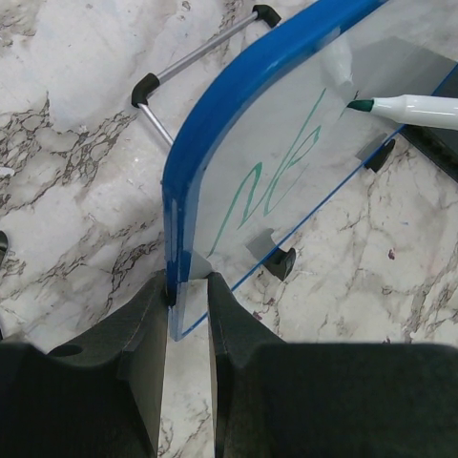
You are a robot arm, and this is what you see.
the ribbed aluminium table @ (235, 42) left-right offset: not in frame
